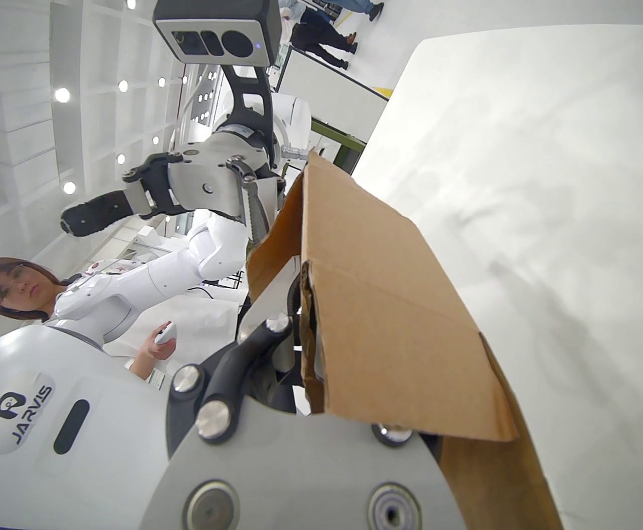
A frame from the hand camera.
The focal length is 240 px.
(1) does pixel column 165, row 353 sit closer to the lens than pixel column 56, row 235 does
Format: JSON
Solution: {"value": true}
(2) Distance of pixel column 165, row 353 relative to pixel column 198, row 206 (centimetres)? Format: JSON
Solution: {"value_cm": 72.3}
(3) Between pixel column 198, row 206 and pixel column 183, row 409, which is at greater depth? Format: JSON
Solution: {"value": "pixel column 198, row 206"}
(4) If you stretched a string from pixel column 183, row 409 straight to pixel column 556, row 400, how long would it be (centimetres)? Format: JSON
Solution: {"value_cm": 24.3}
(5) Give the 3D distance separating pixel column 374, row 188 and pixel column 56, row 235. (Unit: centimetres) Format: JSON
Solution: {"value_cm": 549.6}
